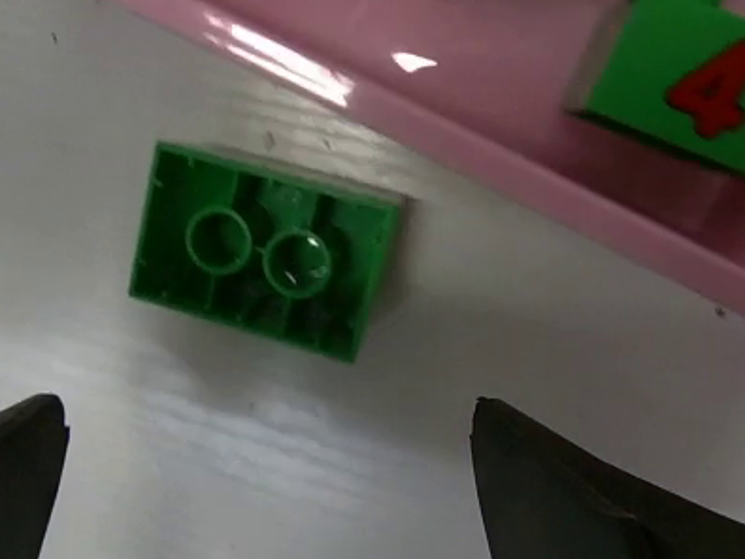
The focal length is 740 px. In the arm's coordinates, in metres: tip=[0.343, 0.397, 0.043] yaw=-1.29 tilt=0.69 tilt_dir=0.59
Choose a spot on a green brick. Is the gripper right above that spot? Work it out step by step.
Green brick: pixel (253, 250)
Where the gripper would land: (290, 386)
Gap right in the picture ≈ -0.002 m
Gap up in the picture ≈ 0.034 m
Picture right, in the arm's axes = (cos(yaw), sin(yaw)) = (cos(-1.29), sin(-1.29)) = (0.277, -0.961)
Picture up, in the arm's axes = (-sin(yaw), cos(yaw)) = (0.961, 0.277)
Move = gap right * picture right + gap up * picture up = -0.002 * (0.277, -0.961) + 0.034 * (0.961, 0.277) = (0.032, 0.011) m
Target = tip + move = (0.343, 0.397) + (0.032, 0.011) = (0.375, 0.408) m
Length of the move = sqrt(0.032^2 + 0.011^2) = 0.034 m
Lined up (within 0.02 m)? 0.034 >= 0.02, so no
